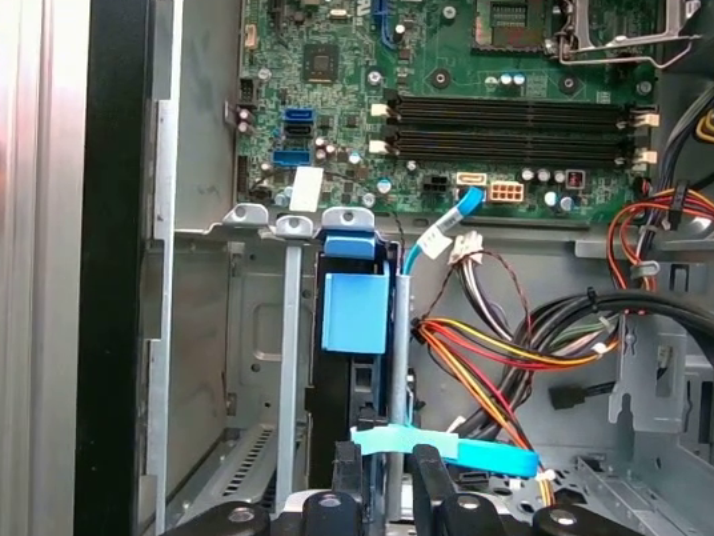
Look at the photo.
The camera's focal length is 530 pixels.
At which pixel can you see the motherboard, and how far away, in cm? [460, 59], 31 cm
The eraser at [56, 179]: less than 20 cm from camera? I don't see an eraser.
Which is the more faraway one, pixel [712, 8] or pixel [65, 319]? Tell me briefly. The more distant is pixel [65, 319].
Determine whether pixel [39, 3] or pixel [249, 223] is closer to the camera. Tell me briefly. Pixel [249, 223] is closest.
